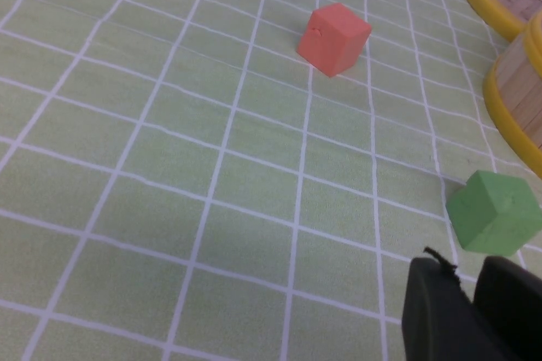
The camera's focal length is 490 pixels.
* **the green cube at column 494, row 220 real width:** 0.052 metres.
